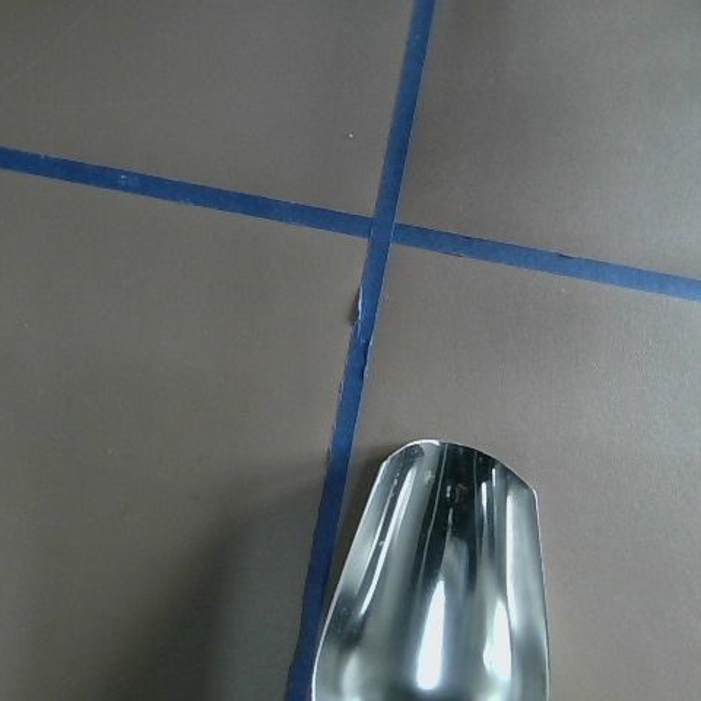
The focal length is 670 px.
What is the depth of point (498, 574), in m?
0.30
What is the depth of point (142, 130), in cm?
31.5
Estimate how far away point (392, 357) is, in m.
0.32
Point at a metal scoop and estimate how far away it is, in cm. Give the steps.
Location: (435, 525)
Edges: (343, 570), (541, 570)
Apparent span = 541 − 343 = 198 px
Real span ≈ 9.0 cm
Depth = focal length × real span ÷ apparent span = 670 × 9.0 ÷ 198 = 30.5 cm
